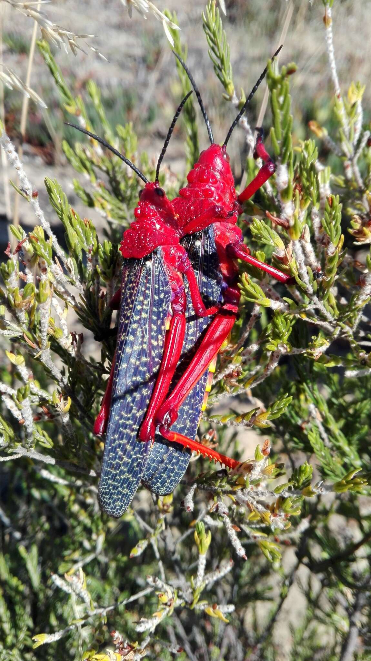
Prompt: Can u tell how long the red grasshopper at 228,242 is
Reply in plain English.
Response: It measures roughly 0.093 m.

Prompt: distance from camera to the red grasshopper at 228,242? Reply in plain English.
Response: 0.111 m, roughly.

